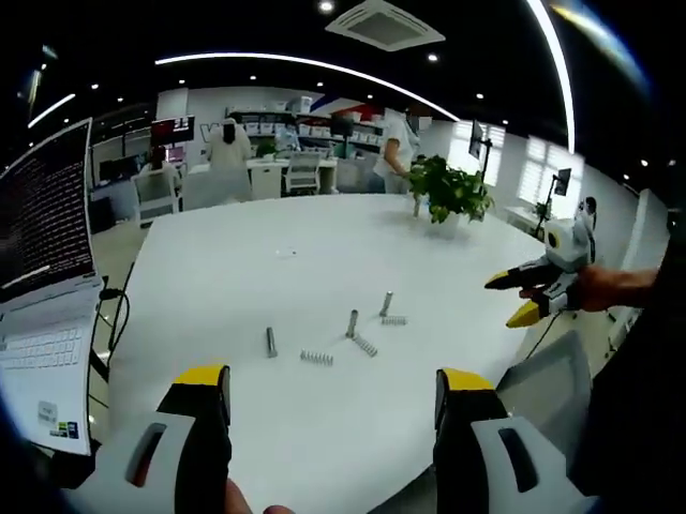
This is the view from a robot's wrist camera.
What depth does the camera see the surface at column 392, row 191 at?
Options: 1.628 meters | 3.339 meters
1.628 meters
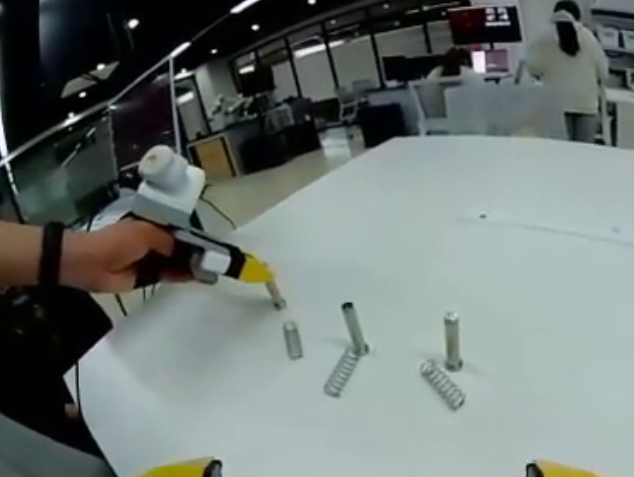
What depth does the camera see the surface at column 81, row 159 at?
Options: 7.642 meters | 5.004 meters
5.004 meters
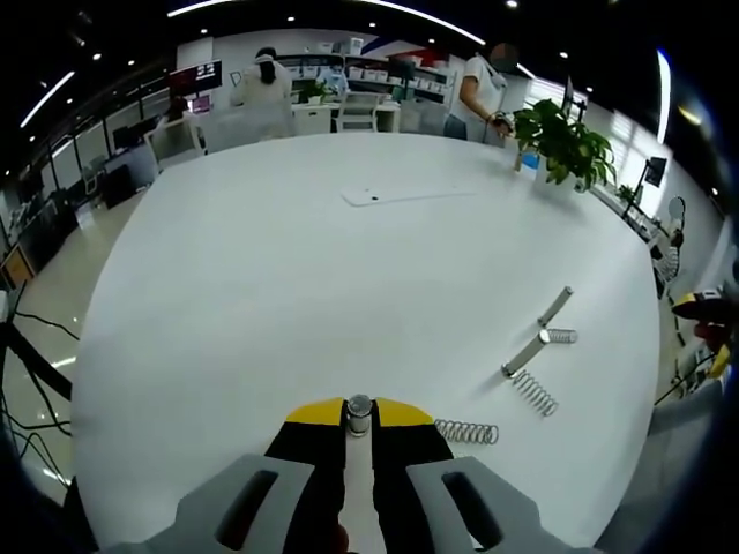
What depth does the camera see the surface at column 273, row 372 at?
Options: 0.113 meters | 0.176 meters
0.176 meters
